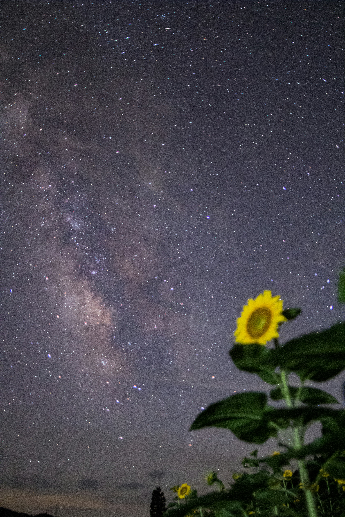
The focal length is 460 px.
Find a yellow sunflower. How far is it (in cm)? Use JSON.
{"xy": [260, 319], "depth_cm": 136.5}
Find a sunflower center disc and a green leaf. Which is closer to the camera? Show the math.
Sunflower center disc: at (258, 322), depth: about 136.5 cm
Green leaf: at (242, 416), depth: about 122.2 cm
Compare the depths: 122.2 < 136.5
Closer to the camera: green leaf
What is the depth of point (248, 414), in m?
1.212
